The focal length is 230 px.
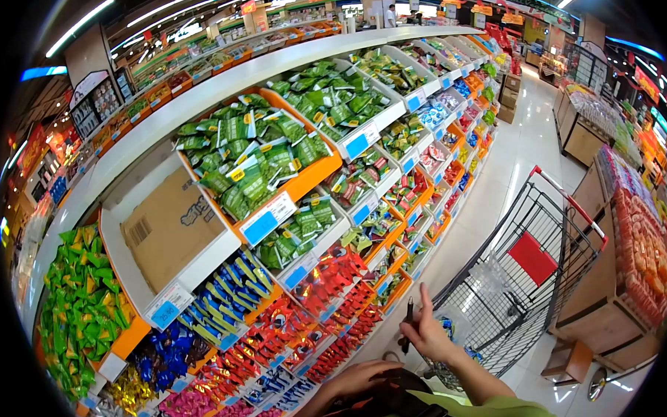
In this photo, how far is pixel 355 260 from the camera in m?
0.63

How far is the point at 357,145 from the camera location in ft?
1.31

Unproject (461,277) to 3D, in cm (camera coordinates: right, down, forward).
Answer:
(63.9, 35.2, 97.2)

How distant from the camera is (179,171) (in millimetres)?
386

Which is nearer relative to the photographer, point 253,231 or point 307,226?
point 253,231

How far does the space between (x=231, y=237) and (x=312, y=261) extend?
8.79 inches

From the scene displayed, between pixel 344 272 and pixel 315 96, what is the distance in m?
0.46

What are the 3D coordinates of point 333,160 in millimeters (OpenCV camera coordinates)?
(0, -80, 376)

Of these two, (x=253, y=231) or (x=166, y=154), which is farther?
(x=166, y=154)

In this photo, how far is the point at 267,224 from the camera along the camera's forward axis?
331 millimetres

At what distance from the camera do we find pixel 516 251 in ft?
2.68

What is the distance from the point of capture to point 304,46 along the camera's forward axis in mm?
494

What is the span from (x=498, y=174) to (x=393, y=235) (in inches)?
75.50

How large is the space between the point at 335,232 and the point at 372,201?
0.12 metres

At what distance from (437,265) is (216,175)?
165.0 centimetres

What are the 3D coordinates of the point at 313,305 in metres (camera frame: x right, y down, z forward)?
(-0.055, 0.262, 0.572)

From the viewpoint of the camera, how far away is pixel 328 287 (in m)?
0.59

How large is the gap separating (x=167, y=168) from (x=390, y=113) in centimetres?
47.9

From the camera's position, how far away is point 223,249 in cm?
29.5

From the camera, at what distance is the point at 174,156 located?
0.37 m
